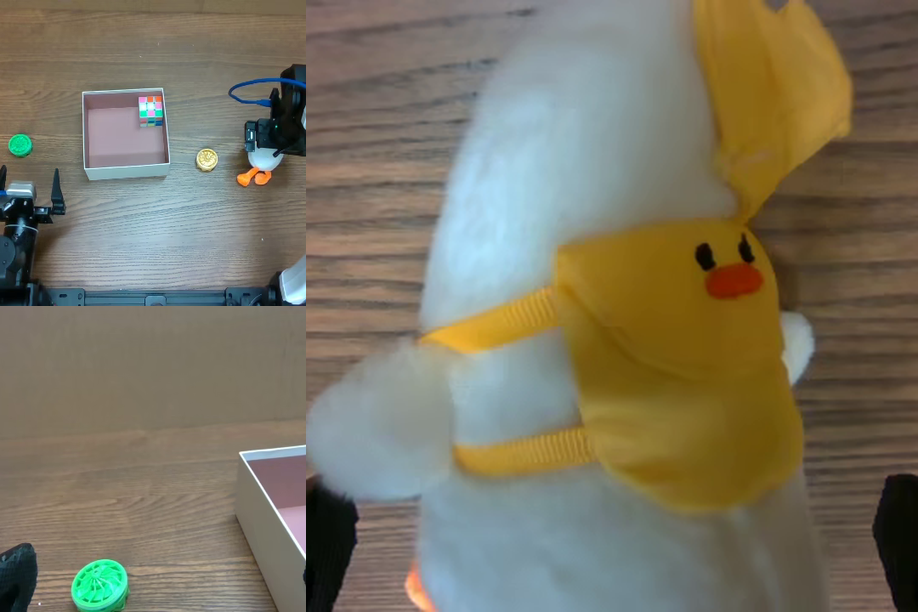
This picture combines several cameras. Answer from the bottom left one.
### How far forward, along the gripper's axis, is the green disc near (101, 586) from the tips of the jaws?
Approx. 100 mm.

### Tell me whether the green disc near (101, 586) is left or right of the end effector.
Left.

